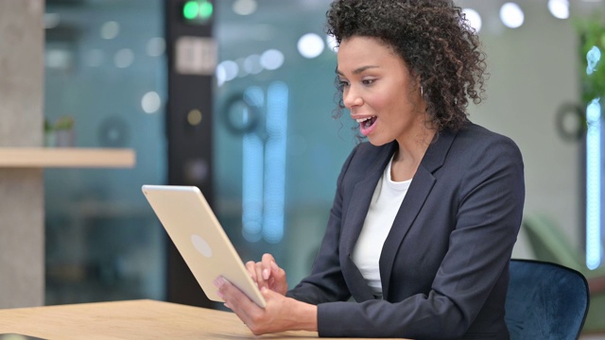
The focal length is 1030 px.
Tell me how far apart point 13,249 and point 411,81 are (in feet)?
8.23

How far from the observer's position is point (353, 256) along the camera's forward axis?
7.48 feet

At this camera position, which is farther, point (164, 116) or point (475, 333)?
point (164, 116)

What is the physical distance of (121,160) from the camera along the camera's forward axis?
4117mm

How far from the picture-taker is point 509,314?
89.2 inches

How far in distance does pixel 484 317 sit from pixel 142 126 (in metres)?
2.85

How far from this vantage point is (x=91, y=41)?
4520 mm

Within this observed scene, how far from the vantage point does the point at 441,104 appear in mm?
2207

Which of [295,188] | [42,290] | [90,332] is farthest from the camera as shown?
[295,188]

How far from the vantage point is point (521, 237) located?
5.58m

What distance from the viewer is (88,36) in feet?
14.8

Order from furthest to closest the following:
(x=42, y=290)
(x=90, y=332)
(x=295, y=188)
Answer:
(x=295, y=188), (x=42, y=290), (x=90, y=332)

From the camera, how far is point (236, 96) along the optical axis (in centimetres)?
486

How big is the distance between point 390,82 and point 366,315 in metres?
0.53

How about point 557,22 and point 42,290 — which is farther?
point 557,22

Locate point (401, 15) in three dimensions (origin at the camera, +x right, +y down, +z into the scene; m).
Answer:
(0.21, -0.33, 2.17)

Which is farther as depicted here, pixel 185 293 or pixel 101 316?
pixel 185 293

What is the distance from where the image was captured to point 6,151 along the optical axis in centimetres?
384

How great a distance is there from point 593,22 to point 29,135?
3231 millimetres

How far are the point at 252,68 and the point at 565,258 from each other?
5.92 feet

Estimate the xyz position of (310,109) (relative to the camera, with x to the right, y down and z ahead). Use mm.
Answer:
(39, -299, 5035)

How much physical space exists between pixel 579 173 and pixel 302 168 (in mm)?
1753

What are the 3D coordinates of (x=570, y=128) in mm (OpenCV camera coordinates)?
(1505, -231, 5758)
